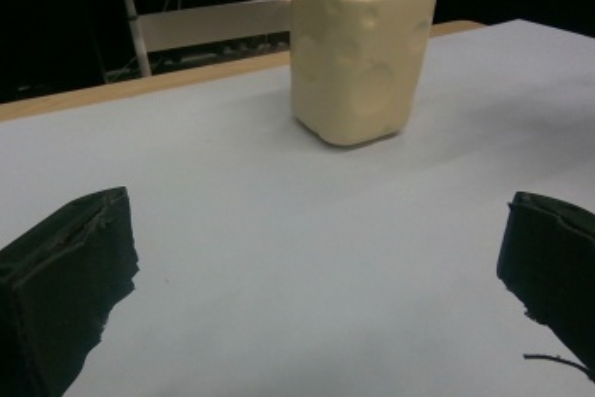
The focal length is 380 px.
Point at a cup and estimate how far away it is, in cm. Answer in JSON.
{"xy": [357, 35], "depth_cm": 23.9}
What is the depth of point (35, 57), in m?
1.582
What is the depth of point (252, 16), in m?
1.656
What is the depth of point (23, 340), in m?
0.056
